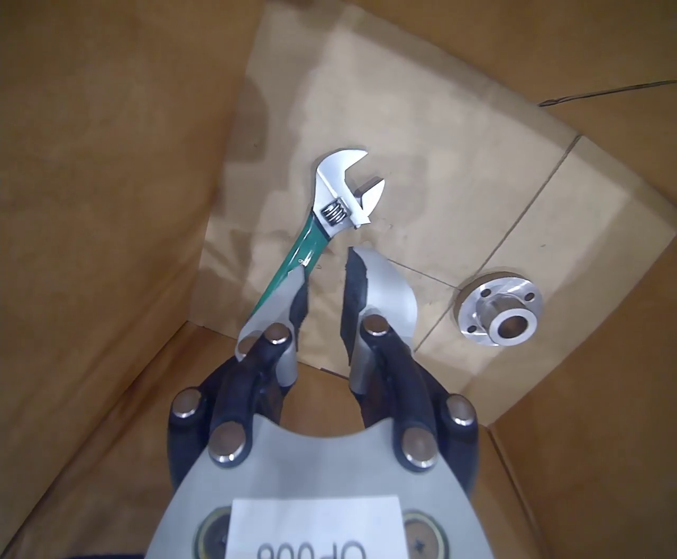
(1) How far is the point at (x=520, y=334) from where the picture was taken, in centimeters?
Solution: 15.0 centimeters
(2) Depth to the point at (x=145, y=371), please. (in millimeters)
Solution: 149 millimeters
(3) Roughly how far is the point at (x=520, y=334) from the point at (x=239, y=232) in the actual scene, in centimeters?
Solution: 18.6 centimeters
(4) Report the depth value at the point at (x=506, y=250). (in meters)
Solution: 0.151 meters
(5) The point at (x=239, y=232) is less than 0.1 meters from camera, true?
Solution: no
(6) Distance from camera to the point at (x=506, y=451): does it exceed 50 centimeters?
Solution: no
